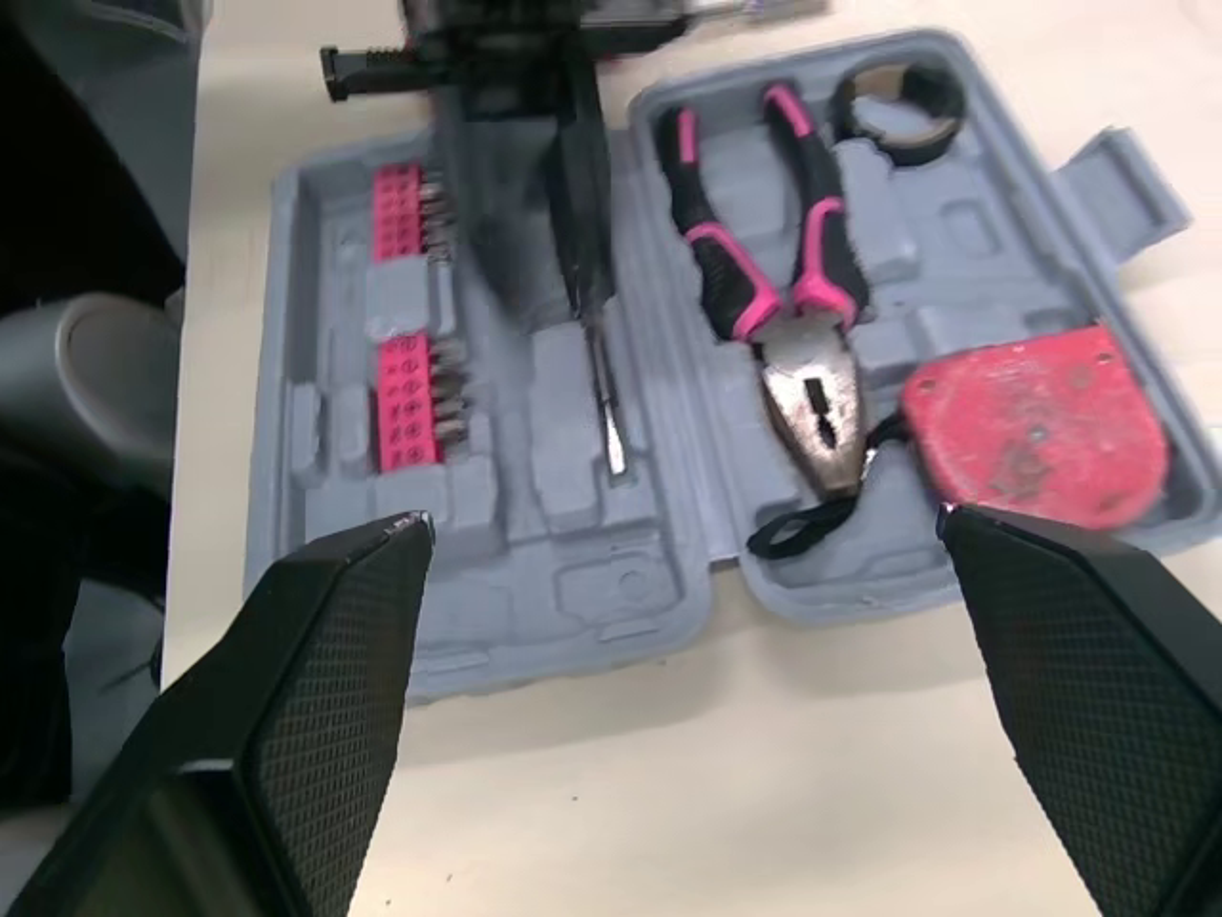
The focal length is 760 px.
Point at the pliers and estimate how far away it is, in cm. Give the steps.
Position in the image: (808, 367)
Edge pixels: (706, 315), (864, 276)
Size in the image = sqrt((864 - 706)^2 + (315 - 276)^2) = 163 px
Real size ≈ 4.7 cm
Distance = focal length * real size / size in the image = 760 * 4.7 / 163 = 21.9 cm
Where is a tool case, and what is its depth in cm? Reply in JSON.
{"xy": [566, 574], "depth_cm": 20.0}
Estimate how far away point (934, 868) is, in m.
0.16
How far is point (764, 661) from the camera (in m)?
0.19
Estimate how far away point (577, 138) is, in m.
0.22
